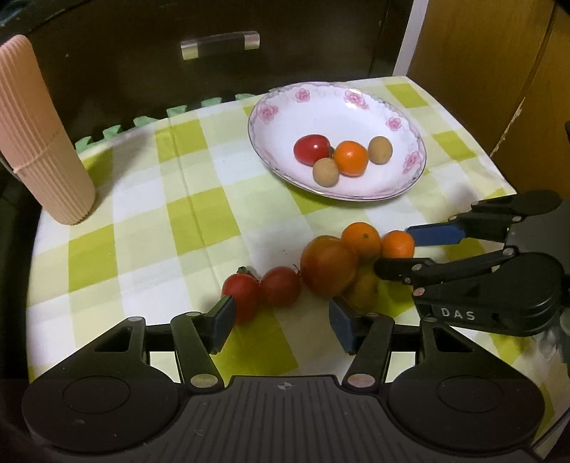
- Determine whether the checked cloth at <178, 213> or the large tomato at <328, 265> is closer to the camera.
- the large tomato
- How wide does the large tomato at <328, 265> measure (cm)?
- 4.0cm
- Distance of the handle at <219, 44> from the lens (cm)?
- 23.2cm
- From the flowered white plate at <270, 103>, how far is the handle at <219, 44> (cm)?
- 9.5cm
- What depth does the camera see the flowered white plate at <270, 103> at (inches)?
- 10.4in
